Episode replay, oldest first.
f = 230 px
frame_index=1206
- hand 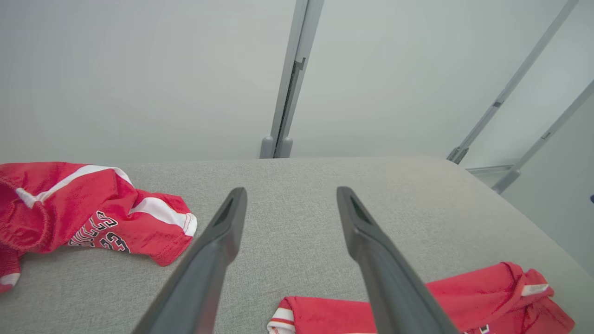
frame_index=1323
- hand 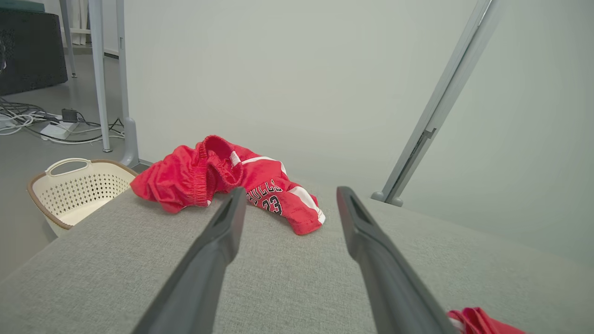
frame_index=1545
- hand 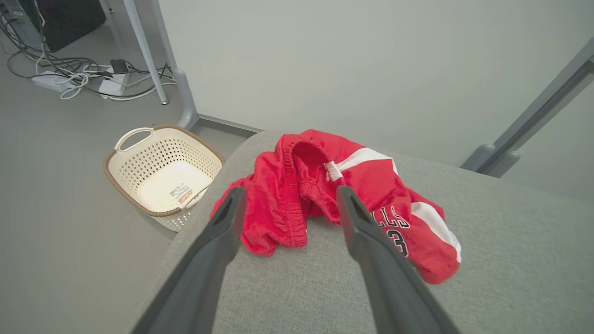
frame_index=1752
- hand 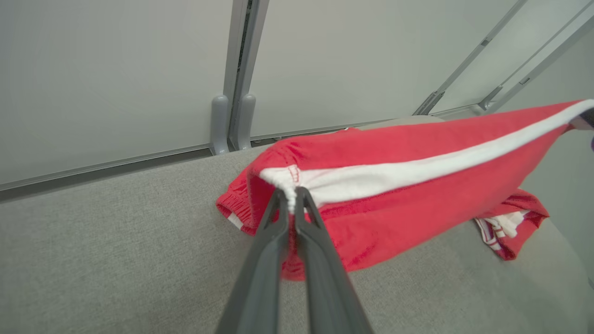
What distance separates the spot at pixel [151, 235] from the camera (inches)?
8.3
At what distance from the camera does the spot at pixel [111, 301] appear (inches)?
6.6
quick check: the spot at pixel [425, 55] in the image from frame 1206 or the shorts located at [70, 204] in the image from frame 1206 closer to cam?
shorts located at [70, 204] in the image from frame 1206
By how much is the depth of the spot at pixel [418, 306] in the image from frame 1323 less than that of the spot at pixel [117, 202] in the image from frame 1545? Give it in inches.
25.6
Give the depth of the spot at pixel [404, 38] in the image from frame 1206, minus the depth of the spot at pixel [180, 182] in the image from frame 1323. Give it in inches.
15.6
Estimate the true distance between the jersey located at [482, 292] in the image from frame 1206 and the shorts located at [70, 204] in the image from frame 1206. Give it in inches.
21.1
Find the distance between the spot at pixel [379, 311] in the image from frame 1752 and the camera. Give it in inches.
9.1
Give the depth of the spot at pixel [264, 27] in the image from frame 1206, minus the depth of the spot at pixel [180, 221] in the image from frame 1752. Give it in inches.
13.3
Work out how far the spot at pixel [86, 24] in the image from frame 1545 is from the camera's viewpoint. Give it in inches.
55.3
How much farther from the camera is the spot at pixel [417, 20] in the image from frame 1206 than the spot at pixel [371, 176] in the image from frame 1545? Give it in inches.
16.0
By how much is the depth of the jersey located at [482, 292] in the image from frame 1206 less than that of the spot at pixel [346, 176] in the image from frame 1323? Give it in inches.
20.0
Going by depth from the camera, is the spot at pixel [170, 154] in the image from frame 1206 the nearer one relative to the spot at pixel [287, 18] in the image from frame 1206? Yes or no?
No.
